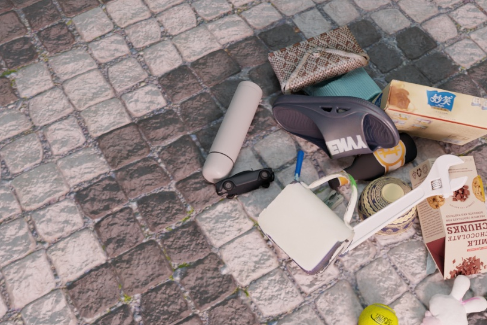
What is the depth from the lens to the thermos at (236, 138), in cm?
106.8
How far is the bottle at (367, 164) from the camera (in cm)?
104.8
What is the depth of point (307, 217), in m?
0.92
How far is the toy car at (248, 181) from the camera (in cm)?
102.2
